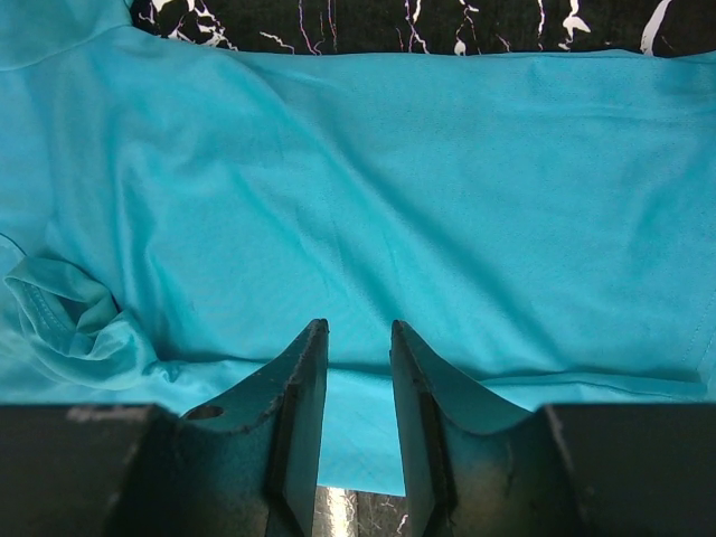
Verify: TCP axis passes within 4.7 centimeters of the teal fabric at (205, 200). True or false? False
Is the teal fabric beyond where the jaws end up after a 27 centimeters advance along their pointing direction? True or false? False
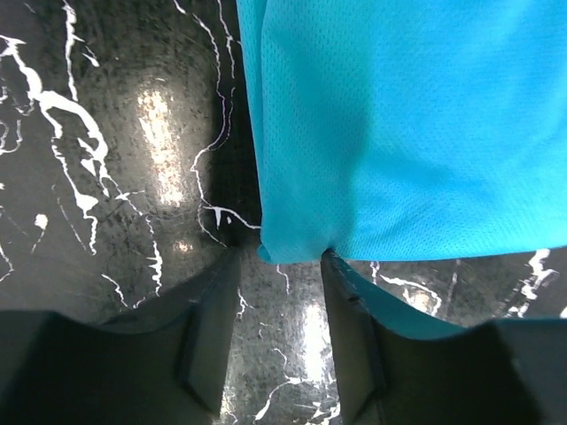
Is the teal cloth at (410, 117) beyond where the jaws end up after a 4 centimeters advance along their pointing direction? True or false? False
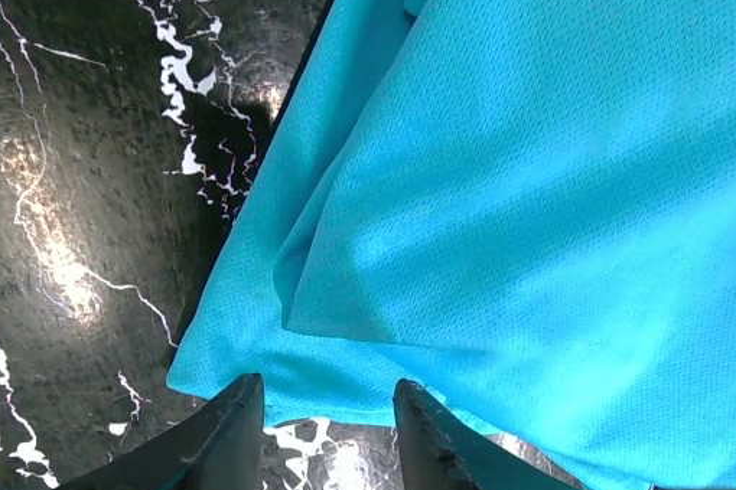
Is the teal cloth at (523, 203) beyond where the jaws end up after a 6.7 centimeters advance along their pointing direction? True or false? False
